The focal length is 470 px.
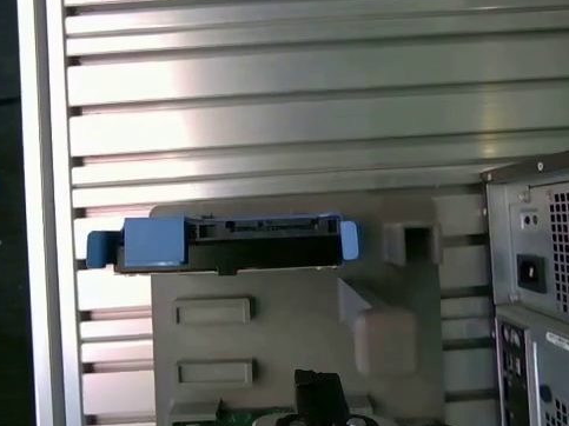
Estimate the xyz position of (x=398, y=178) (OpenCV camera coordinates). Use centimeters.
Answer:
(8.9, -2.7, 36.0)

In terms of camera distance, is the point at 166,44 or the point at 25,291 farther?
the point at 25,291

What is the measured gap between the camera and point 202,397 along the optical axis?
34.5 cm

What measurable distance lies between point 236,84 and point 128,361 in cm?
22.9

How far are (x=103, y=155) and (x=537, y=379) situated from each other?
1.130 ft

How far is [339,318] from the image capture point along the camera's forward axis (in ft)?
1.146

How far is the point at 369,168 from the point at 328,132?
43 mm

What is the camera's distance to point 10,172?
1171 millimetres

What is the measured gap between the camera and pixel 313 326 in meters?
0.349

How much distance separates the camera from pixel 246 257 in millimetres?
203

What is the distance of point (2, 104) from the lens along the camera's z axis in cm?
117.0

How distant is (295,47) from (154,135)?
0.424ft

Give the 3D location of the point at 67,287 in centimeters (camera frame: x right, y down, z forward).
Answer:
(-16.6, 5.7, 35.8)

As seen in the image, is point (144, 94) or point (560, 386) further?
point (144, 94)

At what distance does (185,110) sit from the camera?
1.187ft

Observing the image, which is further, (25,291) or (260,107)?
(25,291)

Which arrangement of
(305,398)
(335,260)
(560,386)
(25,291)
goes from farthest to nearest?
(25,291)
(560,386)
(335,260)
(305,398)

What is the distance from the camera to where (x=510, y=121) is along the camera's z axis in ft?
1.183

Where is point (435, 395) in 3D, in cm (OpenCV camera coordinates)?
(11.4, 13.8, 34.9)

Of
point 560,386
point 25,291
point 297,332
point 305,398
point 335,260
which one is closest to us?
point 305,398

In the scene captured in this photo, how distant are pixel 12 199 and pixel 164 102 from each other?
99.9 centimetres

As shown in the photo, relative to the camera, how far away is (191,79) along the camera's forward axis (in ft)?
1.189

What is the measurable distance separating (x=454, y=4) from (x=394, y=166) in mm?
138
